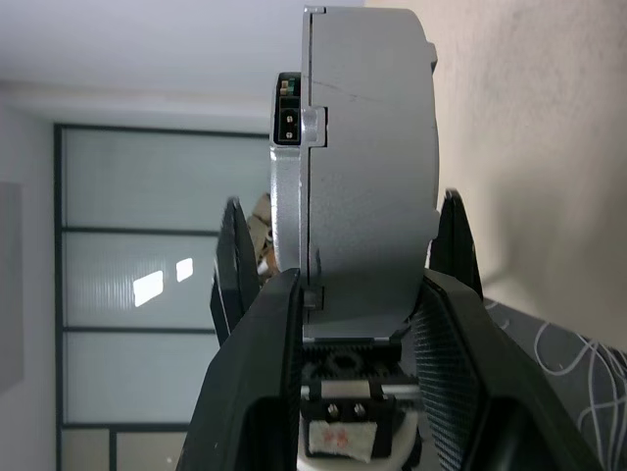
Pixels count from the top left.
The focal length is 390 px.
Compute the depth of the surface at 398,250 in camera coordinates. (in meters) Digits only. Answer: 0.084
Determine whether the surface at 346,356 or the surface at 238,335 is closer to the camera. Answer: surface at 238,335
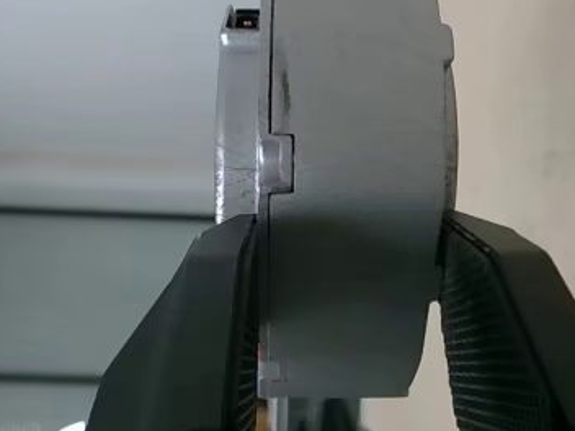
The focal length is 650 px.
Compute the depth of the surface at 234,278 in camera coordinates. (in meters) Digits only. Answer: 0.074
